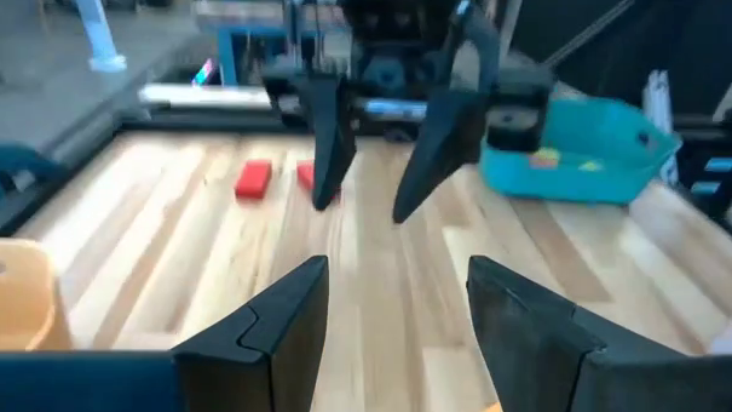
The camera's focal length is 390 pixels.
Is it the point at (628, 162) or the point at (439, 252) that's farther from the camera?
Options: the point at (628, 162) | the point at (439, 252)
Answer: the point at (628, 162)
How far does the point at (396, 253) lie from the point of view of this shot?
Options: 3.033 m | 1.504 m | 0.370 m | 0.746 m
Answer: 0.370 m
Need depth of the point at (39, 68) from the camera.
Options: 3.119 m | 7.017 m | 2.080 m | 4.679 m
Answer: 3.119 m
